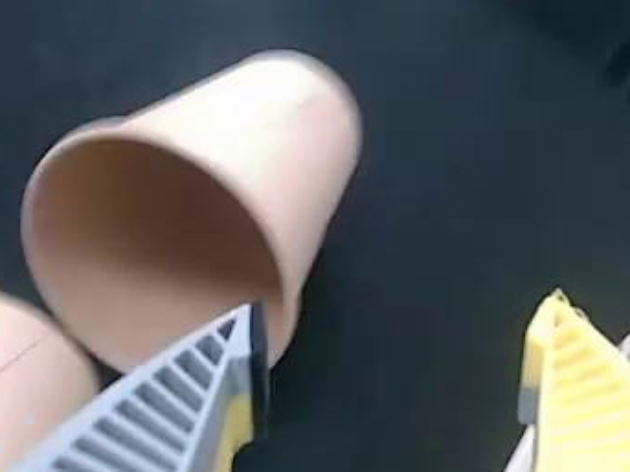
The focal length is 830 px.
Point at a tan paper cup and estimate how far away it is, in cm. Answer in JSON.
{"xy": [182, 212], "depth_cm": 25.4}
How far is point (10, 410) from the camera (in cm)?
14.9
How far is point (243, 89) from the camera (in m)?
0.227
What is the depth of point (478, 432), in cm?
25.0
